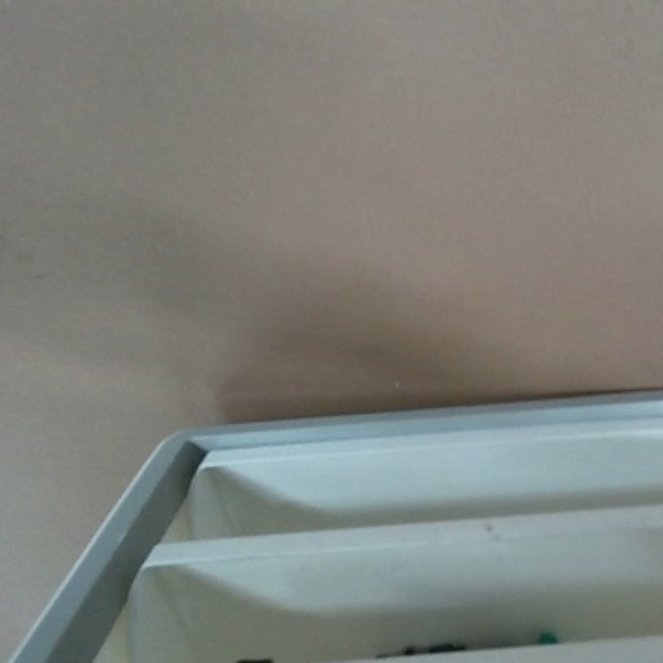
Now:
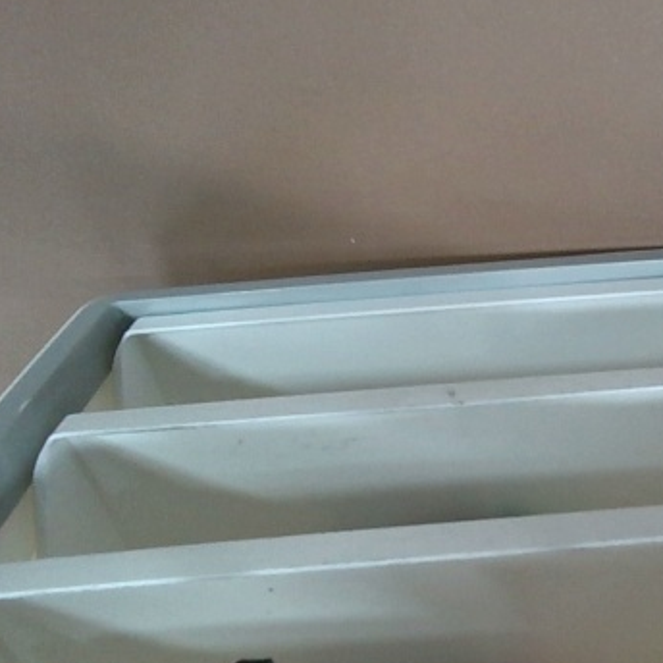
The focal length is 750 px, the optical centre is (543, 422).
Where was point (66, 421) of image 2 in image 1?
[155, 550]
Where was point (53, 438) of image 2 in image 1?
[144, 567]
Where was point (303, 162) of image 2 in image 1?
[358, 319]
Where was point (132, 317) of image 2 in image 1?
[205, 450]
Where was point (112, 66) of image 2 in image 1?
[203, 244]
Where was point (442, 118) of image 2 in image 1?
[479, 283]
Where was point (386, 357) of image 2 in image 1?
[426, 485]
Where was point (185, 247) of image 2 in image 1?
[252, 388]
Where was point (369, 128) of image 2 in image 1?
[416, 291]
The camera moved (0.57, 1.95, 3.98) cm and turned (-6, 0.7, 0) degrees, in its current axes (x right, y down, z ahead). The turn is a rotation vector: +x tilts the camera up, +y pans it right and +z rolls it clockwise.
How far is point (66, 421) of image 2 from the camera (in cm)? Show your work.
In image 1: (155, 550)
Lens distortion: small
With the camera's turn undone = (155, 550) rotated by (6, -0.7, 0) degrees = (148, 471)
Shift in x = 148 - 66 = 82 px
Pixels from centre = 148 - 543 = -395 px
Depth = (focal length * move right - pixels from centre * move ahead) / shift = (750 * 0.57 - (-395) * 3.98) / 82 = (427.5 - (-1572.1)) / 82 = 1999.6 / 82 = 24.4 cm
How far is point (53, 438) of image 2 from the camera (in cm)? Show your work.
In image 1: (144, 567)
Lens distortion: too large to triangulate
Estimated depth ≈ 23.7 cm
